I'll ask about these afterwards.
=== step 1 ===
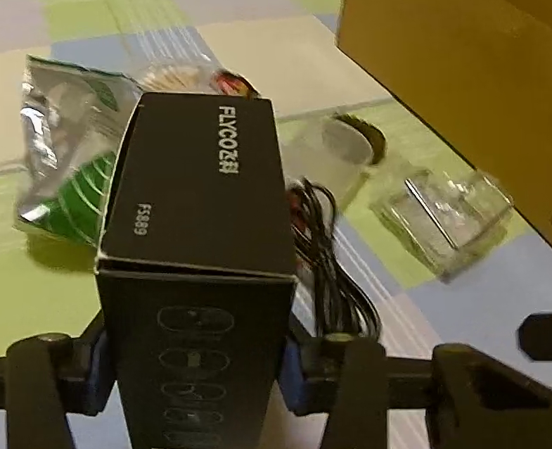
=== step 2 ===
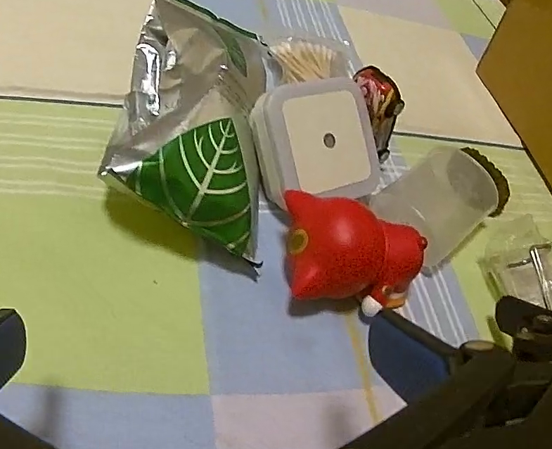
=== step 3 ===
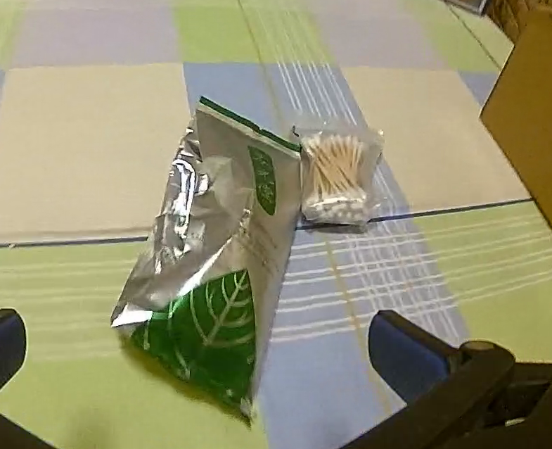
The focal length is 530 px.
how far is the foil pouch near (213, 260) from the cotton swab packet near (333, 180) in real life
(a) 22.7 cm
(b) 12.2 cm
(b)
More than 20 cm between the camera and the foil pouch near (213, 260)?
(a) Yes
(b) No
(a)
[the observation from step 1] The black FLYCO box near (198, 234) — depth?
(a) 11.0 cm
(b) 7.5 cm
(a)
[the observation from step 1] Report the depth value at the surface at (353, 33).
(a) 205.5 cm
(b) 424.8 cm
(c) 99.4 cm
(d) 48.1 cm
(d)
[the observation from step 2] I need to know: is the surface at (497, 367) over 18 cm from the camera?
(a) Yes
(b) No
(b)
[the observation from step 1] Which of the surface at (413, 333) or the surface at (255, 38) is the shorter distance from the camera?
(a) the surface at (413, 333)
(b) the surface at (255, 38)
(a)
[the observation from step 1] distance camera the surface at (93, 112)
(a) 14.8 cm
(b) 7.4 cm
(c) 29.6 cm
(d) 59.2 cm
(c)
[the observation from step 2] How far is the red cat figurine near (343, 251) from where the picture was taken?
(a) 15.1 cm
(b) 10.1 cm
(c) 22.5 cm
(c)
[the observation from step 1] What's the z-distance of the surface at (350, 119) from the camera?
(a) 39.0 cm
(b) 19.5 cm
(a)
